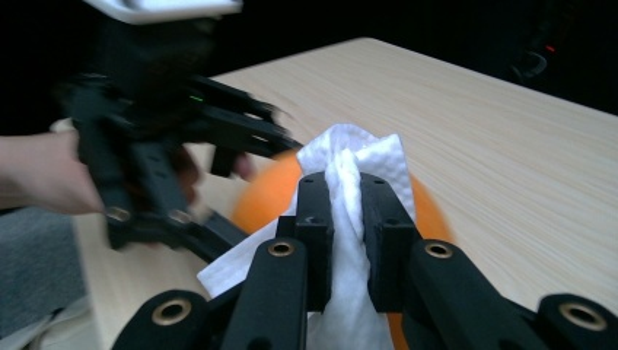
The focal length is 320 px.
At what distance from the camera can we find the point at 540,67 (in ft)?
5.399

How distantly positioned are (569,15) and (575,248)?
1.846m

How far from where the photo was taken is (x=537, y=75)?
164.6 cm

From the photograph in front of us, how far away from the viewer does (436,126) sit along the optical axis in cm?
40.4

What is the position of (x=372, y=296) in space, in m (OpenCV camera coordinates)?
(0.016, 0.030, 0.078)

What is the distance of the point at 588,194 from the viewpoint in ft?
0.986

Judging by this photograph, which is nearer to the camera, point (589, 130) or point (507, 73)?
point (589, 130)

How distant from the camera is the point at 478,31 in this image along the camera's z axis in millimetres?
1490

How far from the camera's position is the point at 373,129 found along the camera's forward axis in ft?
1.317

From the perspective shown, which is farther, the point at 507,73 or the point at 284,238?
the point at 507,73

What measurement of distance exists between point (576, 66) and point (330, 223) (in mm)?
2031

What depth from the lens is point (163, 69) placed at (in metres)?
0.153

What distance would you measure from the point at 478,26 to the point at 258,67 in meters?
1.366

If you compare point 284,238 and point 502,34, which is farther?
point 502,34

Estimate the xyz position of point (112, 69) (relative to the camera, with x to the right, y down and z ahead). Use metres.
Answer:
(-0.089, -0.048, 0.144)

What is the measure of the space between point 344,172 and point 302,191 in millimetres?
17

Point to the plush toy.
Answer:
(266, 193)

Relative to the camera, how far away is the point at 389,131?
0.394 m
